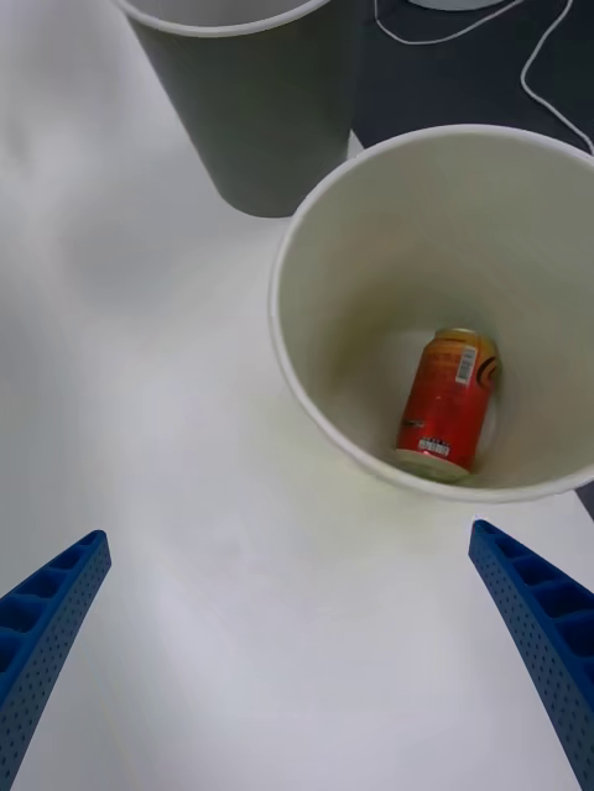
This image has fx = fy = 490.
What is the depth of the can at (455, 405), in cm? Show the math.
Actual span ≈ 6.1 cm
Edge pixels: (411, 392), (484, 414)
Span in pixels = √((484 − 411)² + (414 − 392)²) = 76 px
Depth = focal length × actual span / span in pixels = 490 × 6.1 / 76 = 39.3 cm
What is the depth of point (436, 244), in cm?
34.5
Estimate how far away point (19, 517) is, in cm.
46.9
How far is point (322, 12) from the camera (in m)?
0.319
